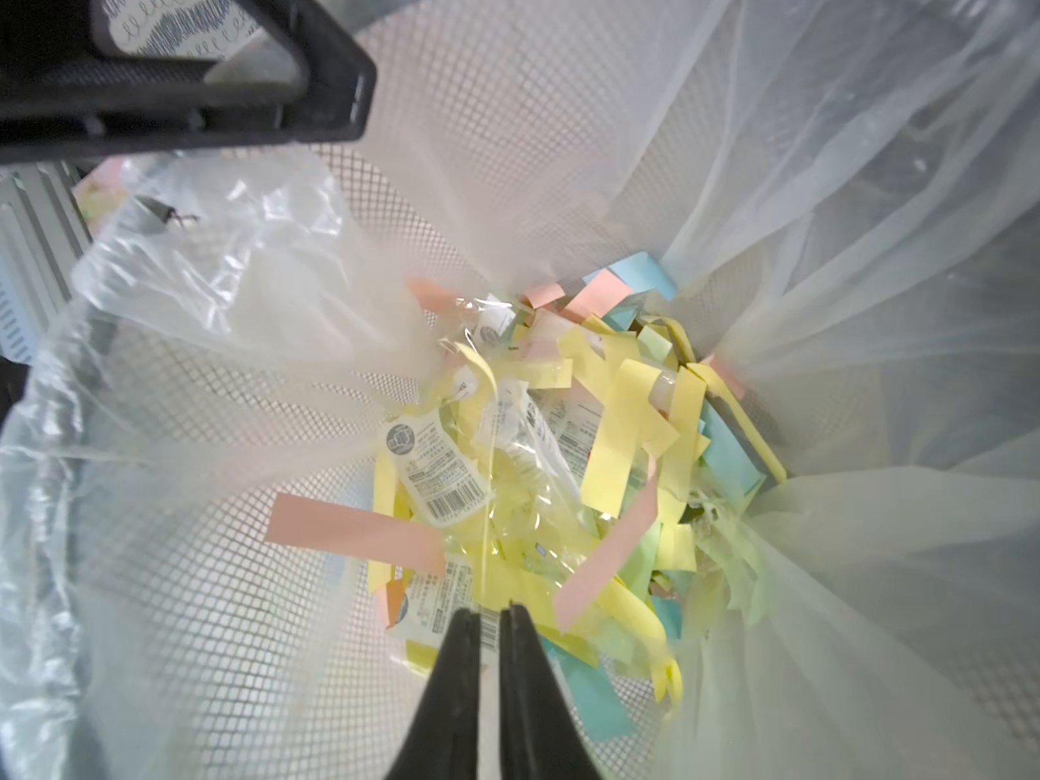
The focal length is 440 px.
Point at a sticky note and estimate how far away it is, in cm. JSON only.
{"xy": [596, 702], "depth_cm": 18.8}
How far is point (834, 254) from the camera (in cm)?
11.4
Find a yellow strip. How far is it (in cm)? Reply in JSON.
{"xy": [613, 450], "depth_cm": 20.7}
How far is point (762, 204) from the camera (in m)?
0.122
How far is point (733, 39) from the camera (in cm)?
9.6
